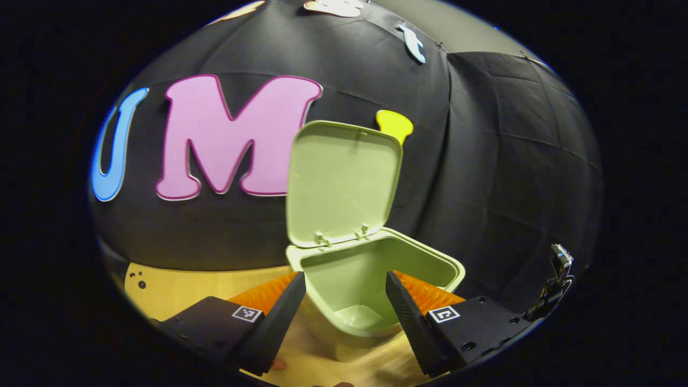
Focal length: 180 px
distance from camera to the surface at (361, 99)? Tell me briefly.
The surface at (361, 99) sits 36.5 cm from the camera.
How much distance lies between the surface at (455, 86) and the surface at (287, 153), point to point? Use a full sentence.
From the surface at (455, 86) to the surface at (287, 153) it is 66.7 cm.
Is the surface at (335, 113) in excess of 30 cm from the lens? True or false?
true
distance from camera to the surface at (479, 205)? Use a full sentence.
The camera is separated from the surface at (479, 205) by 45.6 cm.
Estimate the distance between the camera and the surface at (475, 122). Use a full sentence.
The camera is separated from the surface at (475, 122) by 40.5 cm.
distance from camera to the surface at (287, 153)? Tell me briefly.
The surface at (287, 153) is at a depth of 34.9 cm.
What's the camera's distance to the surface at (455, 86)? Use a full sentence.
Measured from the camera, the surface at (455, 86) is 41.4 cm away.
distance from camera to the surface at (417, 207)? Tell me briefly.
The scene depth at the surface at (417, 207) is 61.1 cm.
